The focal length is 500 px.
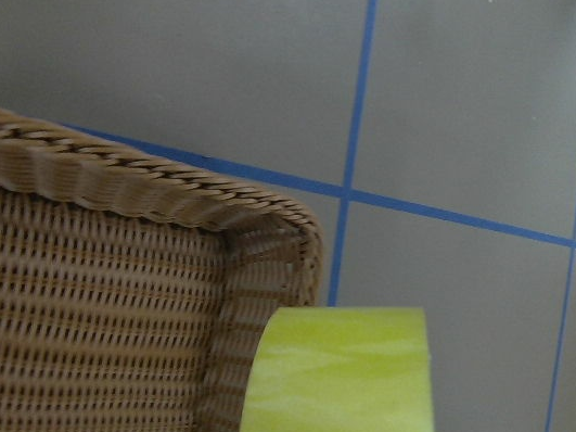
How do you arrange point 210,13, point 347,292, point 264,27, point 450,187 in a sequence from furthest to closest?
point 450,187
point 347,292
point 264,27
point 210,13

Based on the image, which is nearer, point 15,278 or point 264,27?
point 15,278

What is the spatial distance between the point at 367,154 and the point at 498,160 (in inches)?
7.45

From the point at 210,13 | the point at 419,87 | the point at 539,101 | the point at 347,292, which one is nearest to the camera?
the point at 210,13

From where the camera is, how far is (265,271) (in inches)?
13.49

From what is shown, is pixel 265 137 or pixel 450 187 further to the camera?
pixel 450 187

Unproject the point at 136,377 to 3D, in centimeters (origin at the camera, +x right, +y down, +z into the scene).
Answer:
(-9.9, 10.5, 32.6)

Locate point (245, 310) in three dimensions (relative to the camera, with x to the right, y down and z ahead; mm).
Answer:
(-29, 66, 347)

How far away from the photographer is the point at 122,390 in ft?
1.052

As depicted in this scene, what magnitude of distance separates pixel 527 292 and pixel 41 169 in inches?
21.28

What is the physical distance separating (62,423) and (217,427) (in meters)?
0.099

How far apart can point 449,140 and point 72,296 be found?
1.214 ft

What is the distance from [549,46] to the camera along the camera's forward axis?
0.581 metres

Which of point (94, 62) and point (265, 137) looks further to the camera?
point (265, 137)

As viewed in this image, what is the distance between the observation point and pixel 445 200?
0.499 meters

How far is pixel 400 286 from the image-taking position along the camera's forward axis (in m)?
0.474

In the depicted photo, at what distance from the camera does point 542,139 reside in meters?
0.587

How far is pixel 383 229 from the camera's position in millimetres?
456

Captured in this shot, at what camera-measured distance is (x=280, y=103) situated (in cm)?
38.6

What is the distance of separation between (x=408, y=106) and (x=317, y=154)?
0.113m

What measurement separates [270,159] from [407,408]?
0.266 metres

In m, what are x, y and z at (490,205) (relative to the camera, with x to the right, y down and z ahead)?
(0.218, -0.011, 0.541)

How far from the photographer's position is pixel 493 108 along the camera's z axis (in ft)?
1.744
